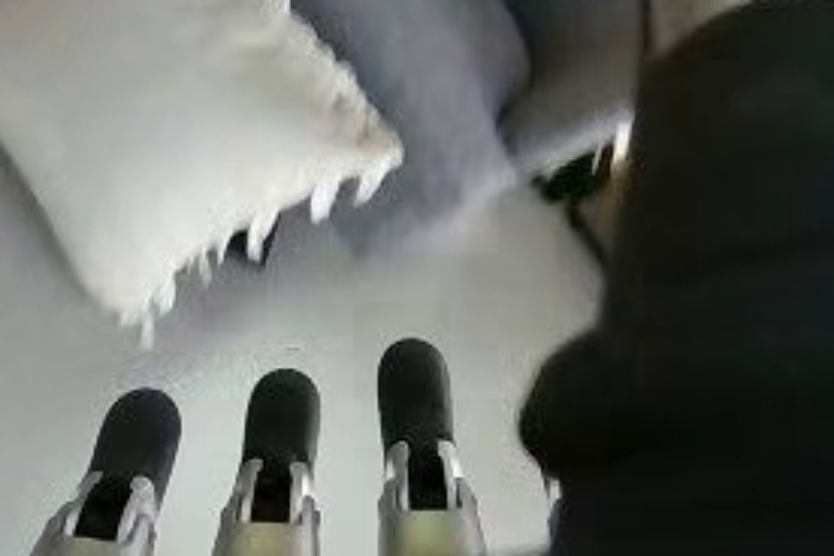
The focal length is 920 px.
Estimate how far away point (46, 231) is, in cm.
102.3
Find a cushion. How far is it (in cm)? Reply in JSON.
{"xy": [167, 110], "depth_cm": 89.3}
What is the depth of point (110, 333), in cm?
101.4
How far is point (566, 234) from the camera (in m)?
2.308
